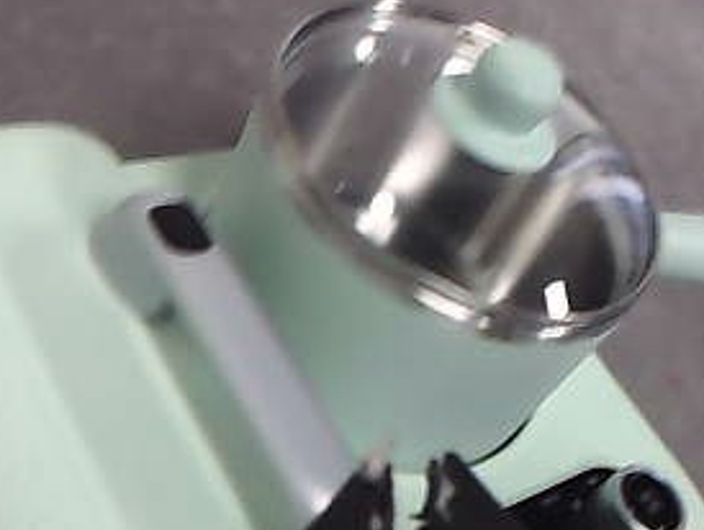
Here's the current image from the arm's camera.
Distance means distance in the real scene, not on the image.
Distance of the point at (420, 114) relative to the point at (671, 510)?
about 0.178 meters
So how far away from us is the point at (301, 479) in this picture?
about 0.322 meters
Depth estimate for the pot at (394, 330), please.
about 0.373 meters
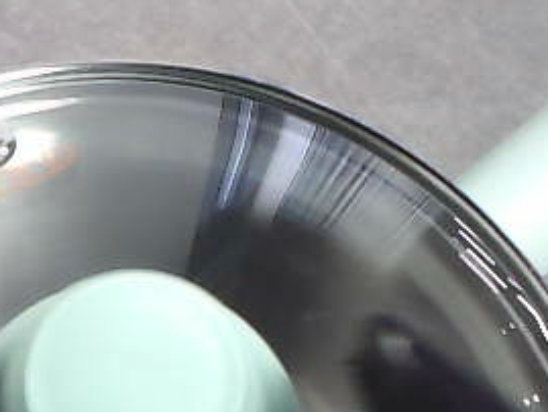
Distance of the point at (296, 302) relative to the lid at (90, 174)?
about 0.045 meters
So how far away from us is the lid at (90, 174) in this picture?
about 0.168 meters
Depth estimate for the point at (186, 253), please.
about 0.171 meters
